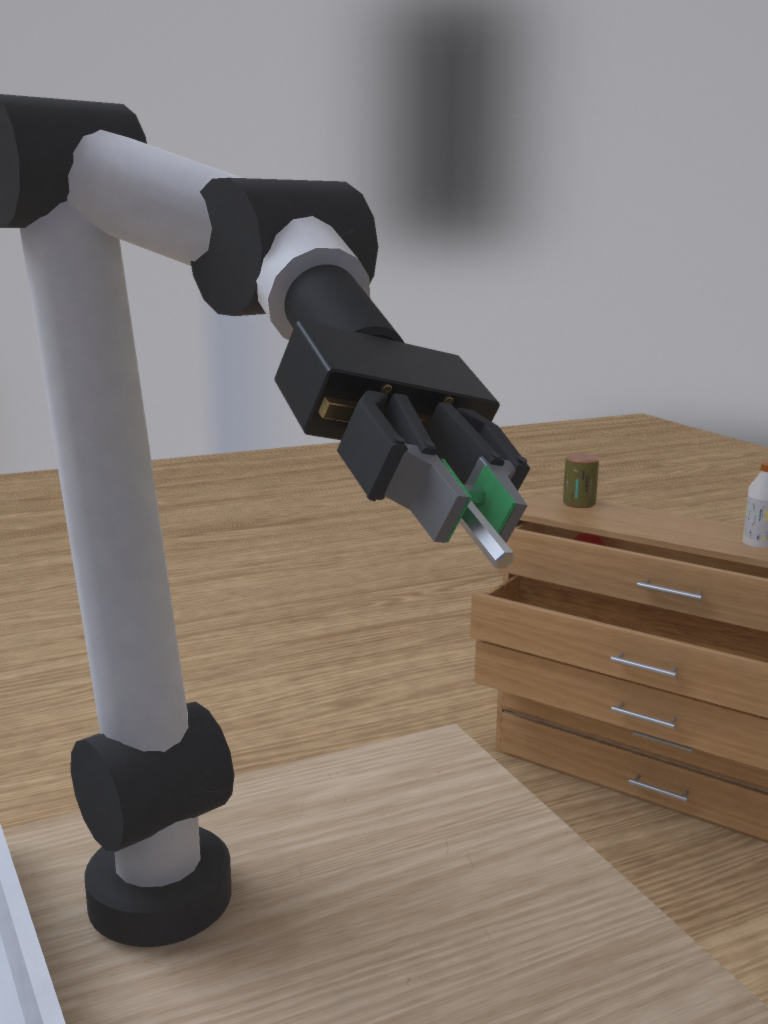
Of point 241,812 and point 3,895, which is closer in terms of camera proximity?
point 3,895

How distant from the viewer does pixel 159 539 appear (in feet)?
2.19

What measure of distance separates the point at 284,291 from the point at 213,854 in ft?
1.37

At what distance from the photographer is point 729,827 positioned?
6.792 ft

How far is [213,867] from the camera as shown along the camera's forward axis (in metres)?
0.71

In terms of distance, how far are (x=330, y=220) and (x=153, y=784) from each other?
377mm

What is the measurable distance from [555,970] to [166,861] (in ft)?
0.90

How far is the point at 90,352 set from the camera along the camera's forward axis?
2.050ft

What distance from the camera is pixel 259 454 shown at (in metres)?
5.23

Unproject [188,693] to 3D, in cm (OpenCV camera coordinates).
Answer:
(-51.6, 47.9, 263.8)

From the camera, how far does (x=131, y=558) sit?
64.8 centimetres

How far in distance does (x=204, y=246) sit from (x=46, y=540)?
11.405 feet

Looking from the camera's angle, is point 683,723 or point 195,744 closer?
point 195,744

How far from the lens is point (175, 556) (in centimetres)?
367.9

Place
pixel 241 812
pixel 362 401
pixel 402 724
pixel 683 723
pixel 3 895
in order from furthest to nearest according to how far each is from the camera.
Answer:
pixel 402 724 > pixel 683 723 > pixel 241 812 > pixel 3 895 > pixel 362 401

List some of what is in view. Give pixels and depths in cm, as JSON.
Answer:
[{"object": "hex key", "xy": [485, 531], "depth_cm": 39.6}]

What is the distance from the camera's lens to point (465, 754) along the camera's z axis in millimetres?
931

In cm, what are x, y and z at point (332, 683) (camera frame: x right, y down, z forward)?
(-13.9, 46.3, 270.1)
